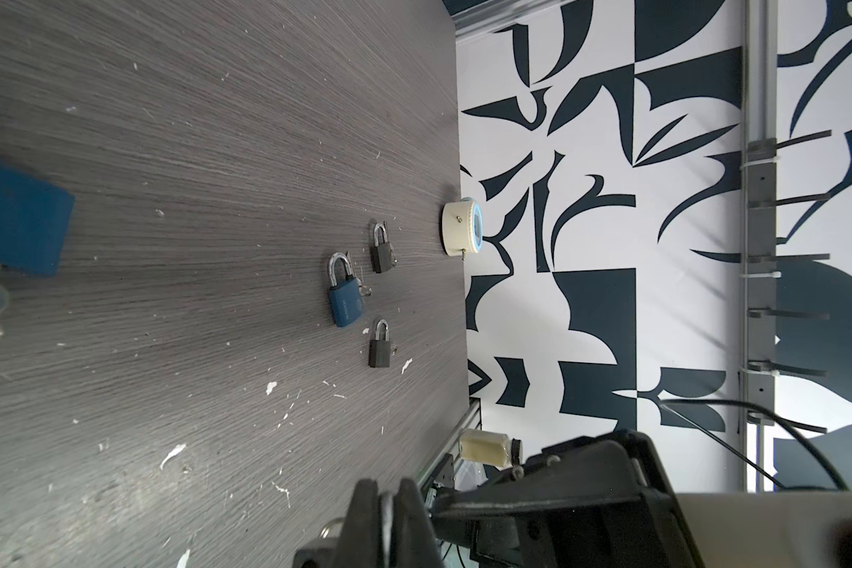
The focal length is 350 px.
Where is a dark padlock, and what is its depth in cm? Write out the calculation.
Location: (343, 293)
Opposite edges: (337, 252), (349, 324)
Size in pixels = sqrt((349 - 337)^2 + (324 - 252)^2) = 73 px
Actual size: about 6.5 cm
Distance = focal length * actual size / size in pixels = 350 * 6.5 / 73 = 31.2 cm
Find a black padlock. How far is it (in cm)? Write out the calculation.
Location: (381, 254)
Opposite edges: (372, 226), (386, 270)
Size in pixels = sqrt((386 - 372)^2 + (270 - 226)^2) = 46 px
Actual size: about 4.9 cm
Distance = focal length * actual size / size in pixels = 350 * 4.9 / 46 = 37.3 cm
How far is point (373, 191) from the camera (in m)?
0.398
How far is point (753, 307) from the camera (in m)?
0.533
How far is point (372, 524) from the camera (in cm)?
7.5
